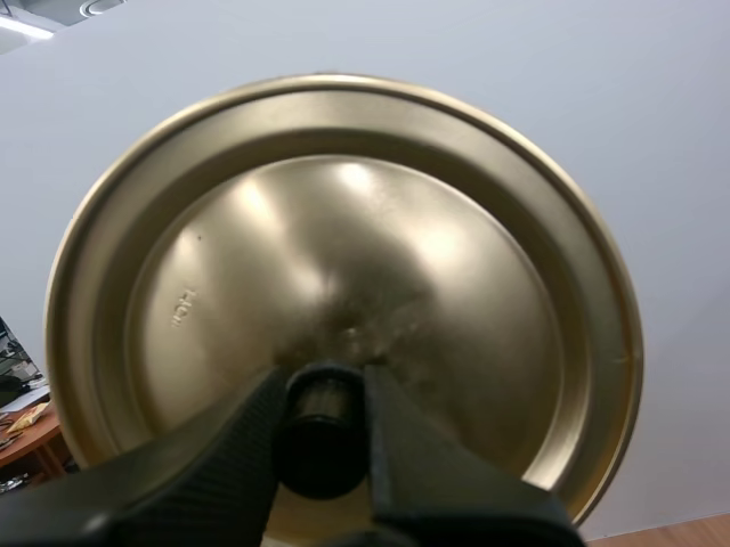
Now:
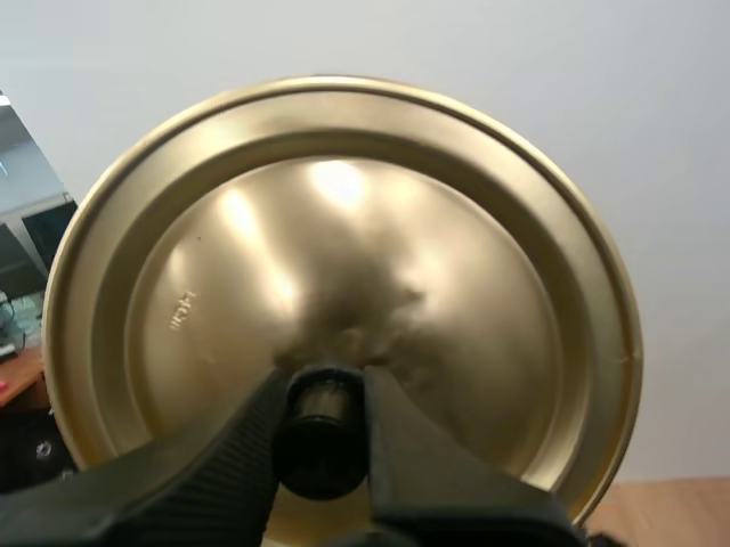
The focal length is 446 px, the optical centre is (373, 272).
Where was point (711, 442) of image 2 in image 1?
[633, 510]
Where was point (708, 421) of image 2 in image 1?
[628, 489]
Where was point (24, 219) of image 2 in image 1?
out of view
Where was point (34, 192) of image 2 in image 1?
out of view
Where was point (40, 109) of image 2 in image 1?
out of view
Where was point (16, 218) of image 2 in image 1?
out of view
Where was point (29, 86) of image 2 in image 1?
out of view
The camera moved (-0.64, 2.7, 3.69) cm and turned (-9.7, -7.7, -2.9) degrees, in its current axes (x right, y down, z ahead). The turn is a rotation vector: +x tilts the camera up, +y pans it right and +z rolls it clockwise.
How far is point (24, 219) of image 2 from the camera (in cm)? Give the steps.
In image 1: out of view, so can't triangulate
Depth by eye ~ 233.4 cm
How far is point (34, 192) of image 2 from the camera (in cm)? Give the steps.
In image 1: out of view, so can't triangulate
Depth by eye ~ 233.4 cm
